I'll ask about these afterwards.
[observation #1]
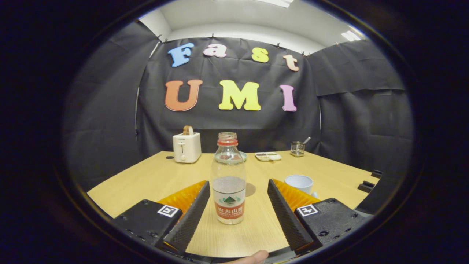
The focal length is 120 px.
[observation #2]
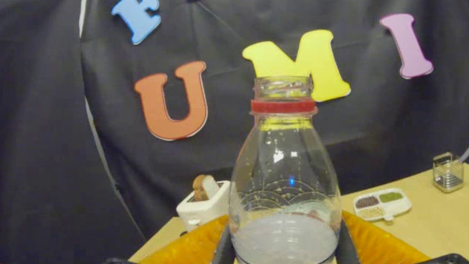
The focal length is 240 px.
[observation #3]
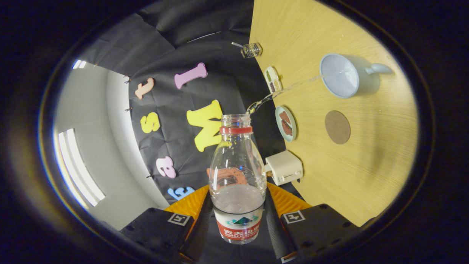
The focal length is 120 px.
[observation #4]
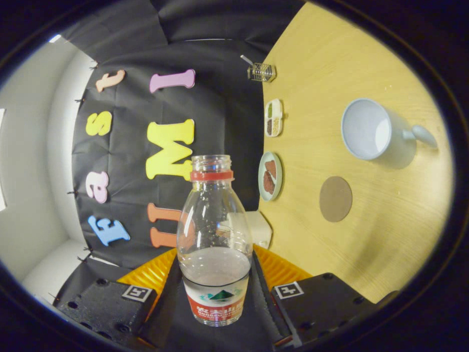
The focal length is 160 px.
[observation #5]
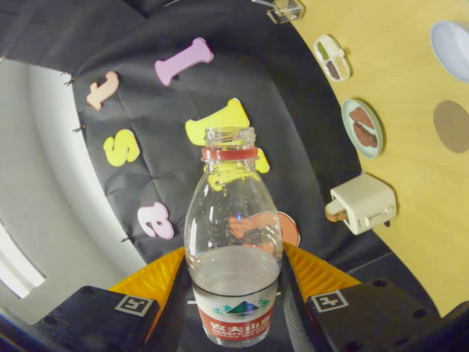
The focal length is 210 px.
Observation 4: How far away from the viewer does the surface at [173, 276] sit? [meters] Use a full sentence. By my estimate, the surface at [173, 276] is 0.088 m from the camera.
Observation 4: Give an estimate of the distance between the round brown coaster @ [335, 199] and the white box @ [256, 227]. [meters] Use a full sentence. The straight-line distance between the round brown coaster @ [335, 199] and the white box @ [256, 227] is 0.355 m.
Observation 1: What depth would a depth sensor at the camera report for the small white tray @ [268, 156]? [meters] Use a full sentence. The z-distance from the camera to the small white tray @ [268, 156] is 0.721 m.
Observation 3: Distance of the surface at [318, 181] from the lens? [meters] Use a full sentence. The surface at [318, 181] lies at roughly 0.361 m from the camera.
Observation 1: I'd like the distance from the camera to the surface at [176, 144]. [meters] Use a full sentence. From the lens, the surface at [176, 144] is about 0.552 m away.
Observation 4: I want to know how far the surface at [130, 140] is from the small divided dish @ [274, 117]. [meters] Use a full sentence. The straight-line distance between the surface at [130, 140] and the small divided dish @ [274, 117] is 0.789 m.
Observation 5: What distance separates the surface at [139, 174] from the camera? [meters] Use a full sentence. The distance between the camera and the surface at [139, 174] comes out to 1.062 m.
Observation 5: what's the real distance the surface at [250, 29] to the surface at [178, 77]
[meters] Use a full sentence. In the real scene, the surface at [250, 29] and the surface at [178, 77] are separated by 0.413 m, point to point.
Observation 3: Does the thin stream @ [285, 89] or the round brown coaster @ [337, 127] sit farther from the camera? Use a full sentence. Given the thin stream @ [285, 89] and the round brown coaster @ [337, 127], the farther one from the lens is the thin stream.
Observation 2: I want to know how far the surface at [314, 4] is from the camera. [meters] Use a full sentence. The estimated depth of the surface at [314, 4] from the camera is 0.779 m.
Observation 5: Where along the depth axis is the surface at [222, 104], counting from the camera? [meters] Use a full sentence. Along the camera's viewing axis, the surface at [222, 104] is 0.832 m out.
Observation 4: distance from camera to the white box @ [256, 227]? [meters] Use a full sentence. The camera is separated from the white box @ [256, 227] by 0.559 m.
